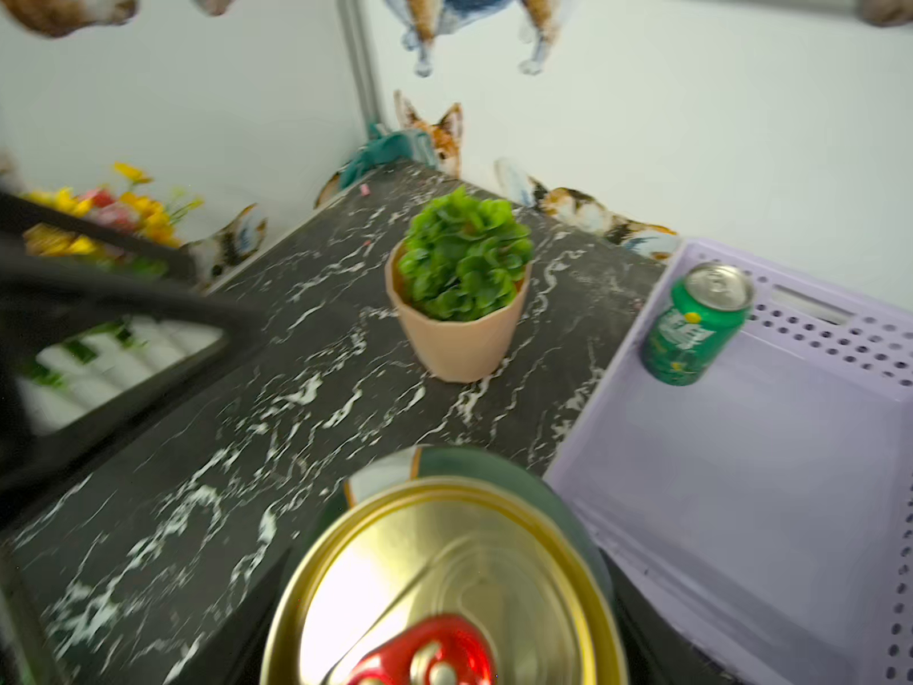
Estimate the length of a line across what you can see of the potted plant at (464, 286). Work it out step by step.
True size ≈ 14.6 cm
Edges: (387, 264), (523, 304)
Size in pixels = √((523 - 387)² + (304 - 264)²) = 142 px
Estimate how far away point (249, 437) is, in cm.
43.0
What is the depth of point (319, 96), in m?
0.655
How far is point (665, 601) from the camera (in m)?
0.300
